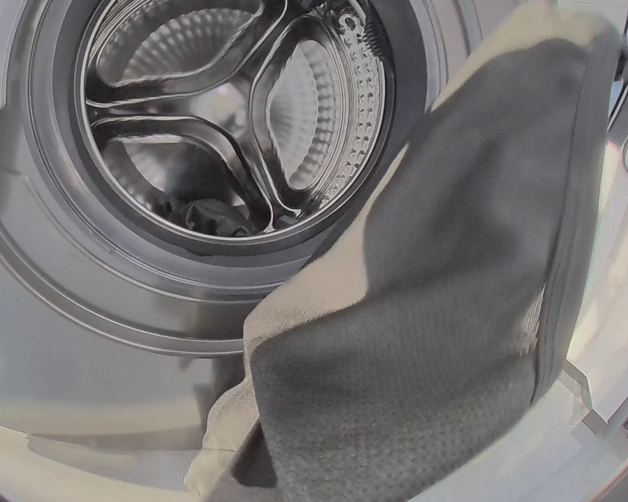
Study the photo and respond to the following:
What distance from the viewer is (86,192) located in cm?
12.4

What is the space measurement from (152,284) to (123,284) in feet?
0.076

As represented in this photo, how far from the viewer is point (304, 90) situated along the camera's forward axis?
43.0 centimetres

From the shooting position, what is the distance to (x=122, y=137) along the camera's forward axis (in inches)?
12.91

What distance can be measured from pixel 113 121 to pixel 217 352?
1.314 feet

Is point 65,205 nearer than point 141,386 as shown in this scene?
Yes

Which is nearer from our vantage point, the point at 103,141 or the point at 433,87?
the point at 433,87

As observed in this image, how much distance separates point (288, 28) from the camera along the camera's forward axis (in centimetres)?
36.2

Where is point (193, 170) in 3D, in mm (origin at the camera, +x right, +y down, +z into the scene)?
(-210, -144, 401)

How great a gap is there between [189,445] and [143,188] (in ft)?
1.369

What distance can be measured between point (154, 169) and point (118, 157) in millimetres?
67

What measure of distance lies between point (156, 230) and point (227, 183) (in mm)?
267

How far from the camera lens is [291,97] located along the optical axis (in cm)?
42.1

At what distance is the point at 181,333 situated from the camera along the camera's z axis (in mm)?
195

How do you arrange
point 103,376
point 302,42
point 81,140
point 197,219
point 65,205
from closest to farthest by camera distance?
point 65,205 < point 81,140 < point 103,376 < point 197,219 < point 302,42

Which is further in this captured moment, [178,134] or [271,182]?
[271,182]

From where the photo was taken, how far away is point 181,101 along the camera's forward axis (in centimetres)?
33.4

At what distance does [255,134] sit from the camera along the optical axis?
1.350 feet

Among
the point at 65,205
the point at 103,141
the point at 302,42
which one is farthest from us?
the point at 302,42

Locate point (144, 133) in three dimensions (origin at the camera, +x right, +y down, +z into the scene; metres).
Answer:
(-0.275, -0.198, 0.337)

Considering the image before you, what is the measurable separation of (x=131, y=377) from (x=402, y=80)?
395 mm

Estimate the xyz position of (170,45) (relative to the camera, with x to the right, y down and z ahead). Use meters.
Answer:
(-0.227, -0.342, 0.301)

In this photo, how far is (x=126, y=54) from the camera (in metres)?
0.276
